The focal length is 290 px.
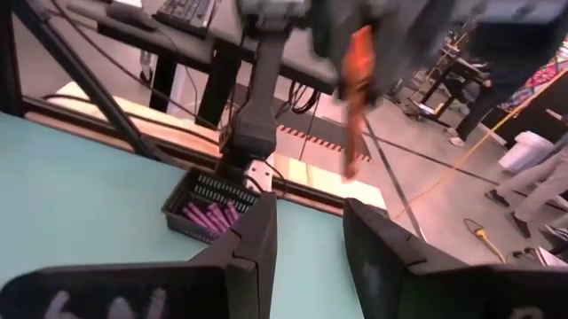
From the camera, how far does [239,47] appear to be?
2.529ft

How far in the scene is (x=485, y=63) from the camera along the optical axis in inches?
7.25

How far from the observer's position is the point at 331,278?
1.636 feet

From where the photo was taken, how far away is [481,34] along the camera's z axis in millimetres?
177

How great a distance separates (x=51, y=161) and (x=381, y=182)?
2.333 meters

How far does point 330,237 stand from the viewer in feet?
1.881

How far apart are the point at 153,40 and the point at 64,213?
1.699 ft

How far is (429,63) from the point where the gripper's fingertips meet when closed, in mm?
133

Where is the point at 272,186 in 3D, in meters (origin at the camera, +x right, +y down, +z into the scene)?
(-0.033, 0.055, 0.592)

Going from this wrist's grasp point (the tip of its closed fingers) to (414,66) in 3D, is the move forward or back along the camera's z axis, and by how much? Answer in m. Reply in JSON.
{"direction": "forward", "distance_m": 0.072}

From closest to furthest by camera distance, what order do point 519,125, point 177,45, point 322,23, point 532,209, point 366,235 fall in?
point 366,235 < point 322,23 < point 177,45 < point 532,209 < point 519,125

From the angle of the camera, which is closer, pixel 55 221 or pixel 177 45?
pixel 55 221

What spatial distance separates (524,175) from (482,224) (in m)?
0.877

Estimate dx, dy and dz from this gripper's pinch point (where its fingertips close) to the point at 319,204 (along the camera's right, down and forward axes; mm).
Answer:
(58, 78, 514)

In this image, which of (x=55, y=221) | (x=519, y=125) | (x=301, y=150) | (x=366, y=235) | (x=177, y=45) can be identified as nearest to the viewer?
(x=366, y=235)

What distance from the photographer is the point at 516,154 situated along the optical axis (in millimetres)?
3622

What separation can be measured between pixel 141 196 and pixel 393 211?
2.042m

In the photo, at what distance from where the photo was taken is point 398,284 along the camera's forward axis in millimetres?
70

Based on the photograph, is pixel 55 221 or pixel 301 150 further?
pixel 301 150

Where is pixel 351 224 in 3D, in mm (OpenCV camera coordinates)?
(21, 22, 96)

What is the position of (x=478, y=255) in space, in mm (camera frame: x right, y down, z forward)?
(1476, 744, 2206)

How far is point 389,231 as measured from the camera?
0.076 m

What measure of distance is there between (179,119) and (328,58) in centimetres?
52.8

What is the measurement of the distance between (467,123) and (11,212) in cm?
439.7

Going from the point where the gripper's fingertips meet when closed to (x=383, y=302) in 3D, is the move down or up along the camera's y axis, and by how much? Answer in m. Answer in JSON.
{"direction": "down", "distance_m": 0.020}

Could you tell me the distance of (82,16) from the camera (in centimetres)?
72.3

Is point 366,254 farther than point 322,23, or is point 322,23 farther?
point 322,23
